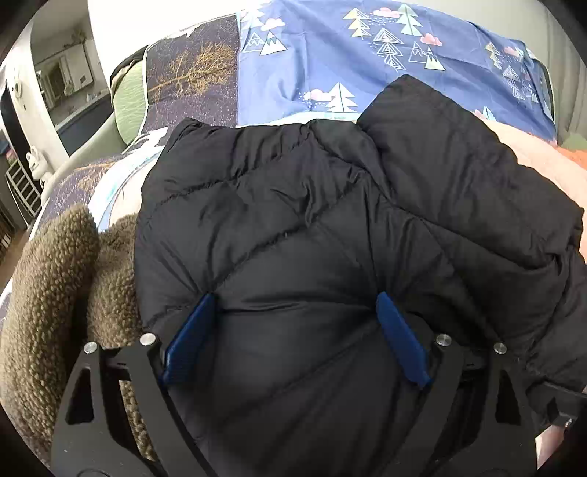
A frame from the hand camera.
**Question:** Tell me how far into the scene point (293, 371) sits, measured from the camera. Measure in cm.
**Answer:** 8.9 cm

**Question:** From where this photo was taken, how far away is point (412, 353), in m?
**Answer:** 0.069 m

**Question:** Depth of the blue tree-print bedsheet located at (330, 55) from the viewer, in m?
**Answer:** 0.560 m

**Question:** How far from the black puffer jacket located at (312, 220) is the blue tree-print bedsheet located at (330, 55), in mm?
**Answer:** 717 mm

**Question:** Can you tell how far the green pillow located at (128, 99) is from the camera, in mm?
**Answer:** 675 mm

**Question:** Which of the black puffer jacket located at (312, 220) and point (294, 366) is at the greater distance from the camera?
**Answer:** the black puffer jacket located at (312, 220)

